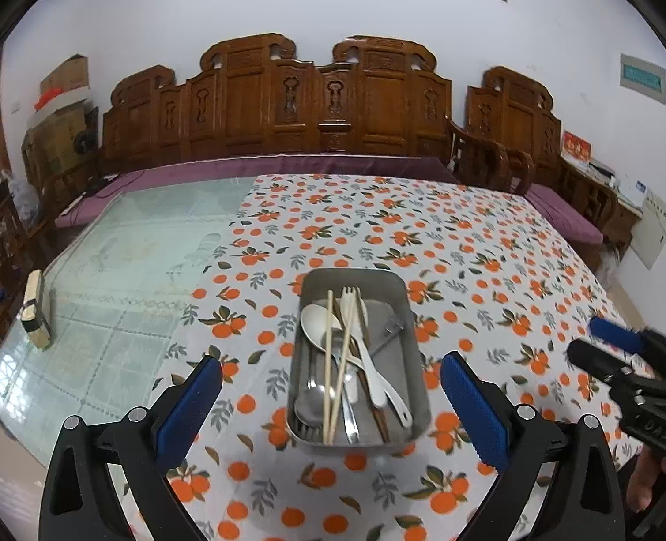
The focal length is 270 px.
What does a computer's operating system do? It manages the computer's hardware and lets other programs run.
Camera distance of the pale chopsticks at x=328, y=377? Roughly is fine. ~260 mm
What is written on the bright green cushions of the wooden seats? The cushions are purple, not green.
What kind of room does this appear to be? It looks like a sitting or dining room with carved wooden seating around a table.
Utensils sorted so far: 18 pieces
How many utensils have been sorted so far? 18 pieces
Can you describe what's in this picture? A grey tray of mixed utensils sits on a table partly covered by a fruit-patterned cloth, with carved wooden seats behind it and black and blue gripper parts in front.
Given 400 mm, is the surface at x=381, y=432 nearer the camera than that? yes
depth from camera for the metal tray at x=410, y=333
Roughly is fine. ~280 mm
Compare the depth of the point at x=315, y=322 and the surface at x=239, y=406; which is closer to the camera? the surface at x=239, y=406
